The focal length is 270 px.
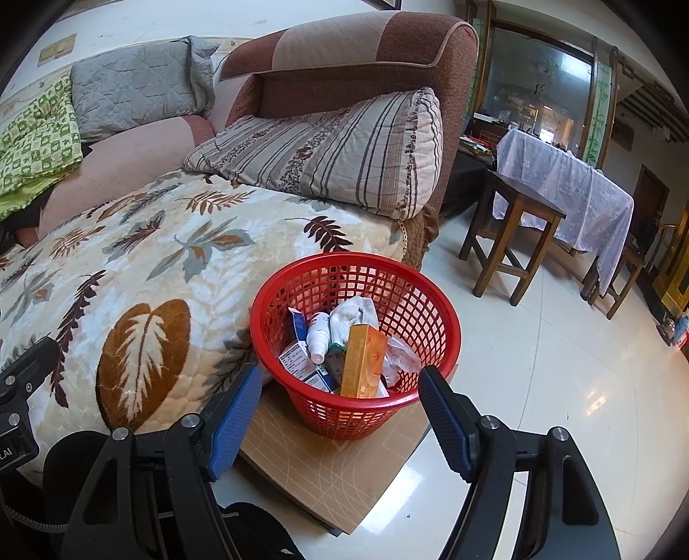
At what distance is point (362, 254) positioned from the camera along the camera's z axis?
0.323 meters

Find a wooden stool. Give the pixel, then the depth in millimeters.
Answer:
(508, 241), 835 millimeters

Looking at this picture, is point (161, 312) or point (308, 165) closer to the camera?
point (161, 312)

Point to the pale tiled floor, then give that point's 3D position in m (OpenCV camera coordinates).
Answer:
(538,388), at (0.663, 0.302, 0.663)

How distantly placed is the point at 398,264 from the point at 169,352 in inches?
10.72

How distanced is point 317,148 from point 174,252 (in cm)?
36.7

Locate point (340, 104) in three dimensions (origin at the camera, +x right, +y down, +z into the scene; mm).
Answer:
(1, -534, 591)

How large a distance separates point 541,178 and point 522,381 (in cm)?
115.7

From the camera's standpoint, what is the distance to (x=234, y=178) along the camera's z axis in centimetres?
56.9

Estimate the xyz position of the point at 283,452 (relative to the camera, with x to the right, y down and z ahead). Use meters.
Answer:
(-0.073, 0.198, 0.294)

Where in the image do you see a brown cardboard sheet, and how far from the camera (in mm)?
[327, 477], 275 mm

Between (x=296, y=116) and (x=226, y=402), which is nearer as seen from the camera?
(x=226, y=402)

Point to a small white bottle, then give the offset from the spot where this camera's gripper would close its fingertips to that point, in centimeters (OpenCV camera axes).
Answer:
[317, 335], offset (-2.6, 0.5, 16.1)

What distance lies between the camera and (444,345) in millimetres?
246

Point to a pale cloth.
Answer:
[568,180]

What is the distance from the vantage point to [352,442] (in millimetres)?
312

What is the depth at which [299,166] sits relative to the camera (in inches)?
19.72

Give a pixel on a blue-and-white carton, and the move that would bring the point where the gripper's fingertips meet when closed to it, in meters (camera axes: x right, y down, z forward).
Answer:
(297, 359), offset (-0.047, 0.031, 0.152)

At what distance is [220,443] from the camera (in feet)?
0.220

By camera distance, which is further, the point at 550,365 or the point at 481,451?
the point at 550,365

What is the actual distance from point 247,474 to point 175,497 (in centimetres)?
47.0

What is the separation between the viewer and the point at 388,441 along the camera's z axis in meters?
0.318

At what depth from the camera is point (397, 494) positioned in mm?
442
